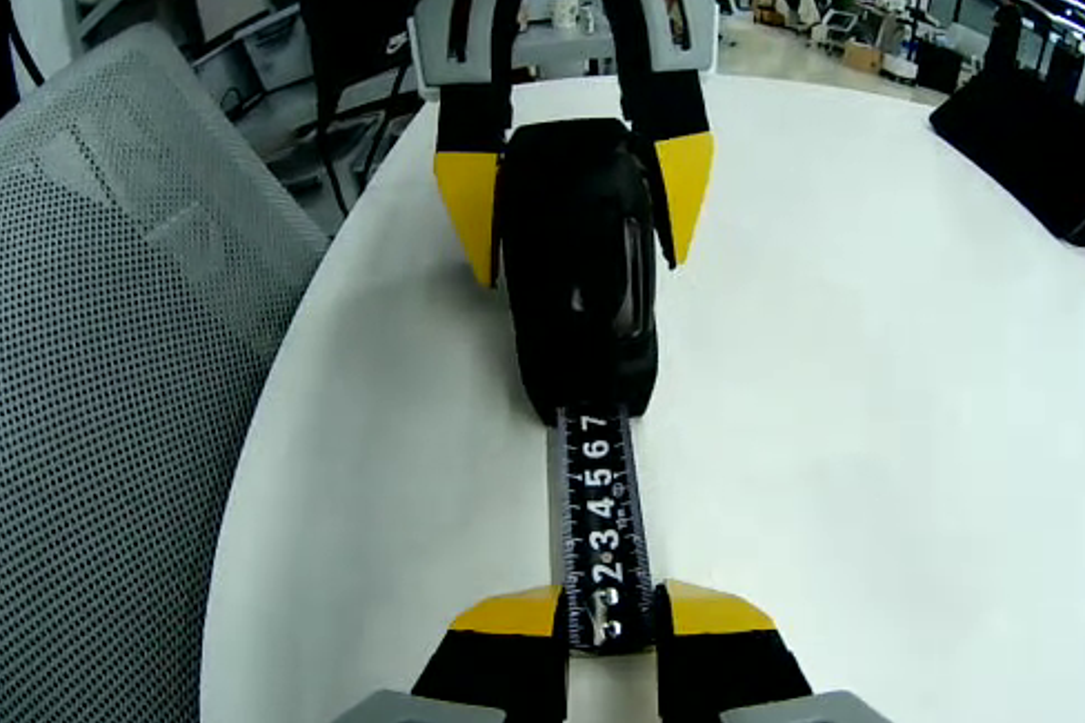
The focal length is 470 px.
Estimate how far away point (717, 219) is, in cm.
24.4
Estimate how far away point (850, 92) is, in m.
0.442
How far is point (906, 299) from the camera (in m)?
0.201
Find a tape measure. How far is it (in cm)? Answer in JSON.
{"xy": [603, 526], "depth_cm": 12.9}
